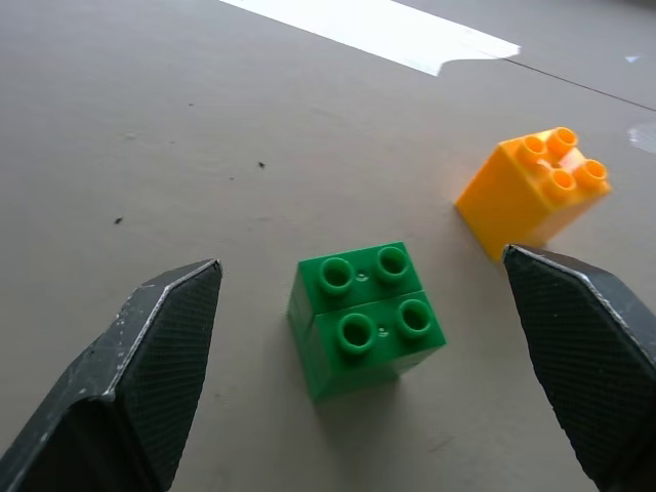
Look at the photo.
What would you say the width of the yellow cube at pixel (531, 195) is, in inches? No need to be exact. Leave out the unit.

2

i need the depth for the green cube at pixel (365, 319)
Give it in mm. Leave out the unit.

104

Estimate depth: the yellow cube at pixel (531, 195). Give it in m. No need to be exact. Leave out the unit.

0.14

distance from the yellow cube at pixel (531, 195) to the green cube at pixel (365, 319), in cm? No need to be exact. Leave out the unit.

8

